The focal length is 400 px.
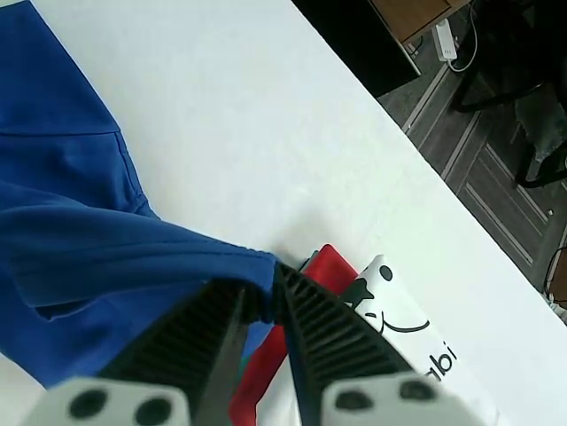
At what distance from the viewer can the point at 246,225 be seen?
0.318 meters

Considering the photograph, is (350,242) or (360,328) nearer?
(360,328)

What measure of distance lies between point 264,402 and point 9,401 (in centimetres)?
14.9

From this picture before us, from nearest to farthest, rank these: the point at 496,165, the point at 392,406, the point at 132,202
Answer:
the point at 392,406 < the point at 132,202 < the point at 496,165

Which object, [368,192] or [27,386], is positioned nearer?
[27,386]

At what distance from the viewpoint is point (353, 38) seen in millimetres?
1035

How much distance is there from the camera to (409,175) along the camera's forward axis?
1.349 feet

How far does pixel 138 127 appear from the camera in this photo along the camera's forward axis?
0.955 ft

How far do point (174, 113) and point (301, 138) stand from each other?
0.364ft

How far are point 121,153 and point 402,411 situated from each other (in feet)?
0.841

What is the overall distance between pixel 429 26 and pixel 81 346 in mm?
1217

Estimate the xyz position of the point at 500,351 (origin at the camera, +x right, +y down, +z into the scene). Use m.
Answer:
(0.222, 0.147, 0.427)

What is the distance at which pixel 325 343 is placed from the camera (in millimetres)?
95

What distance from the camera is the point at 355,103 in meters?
0.394

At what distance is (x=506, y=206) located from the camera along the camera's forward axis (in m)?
1.714

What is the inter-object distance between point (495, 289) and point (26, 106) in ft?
1.511

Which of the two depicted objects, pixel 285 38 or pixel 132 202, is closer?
pixel 132 202

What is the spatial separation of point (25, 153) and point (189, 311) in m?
0.206

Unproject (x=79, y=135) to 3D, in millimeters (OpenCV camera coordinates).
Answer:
(-139, -51, 262)

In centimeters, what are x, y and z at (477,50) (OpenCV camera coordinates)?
(82.1, -72.2, 177.8)

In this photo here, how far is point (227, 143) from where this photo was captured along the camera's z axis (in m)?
0.322

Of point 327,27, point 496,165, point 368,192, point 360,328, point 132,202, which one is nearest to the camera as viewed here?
point 360,328

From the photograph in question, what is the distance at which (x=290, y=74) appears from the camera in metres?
0.363
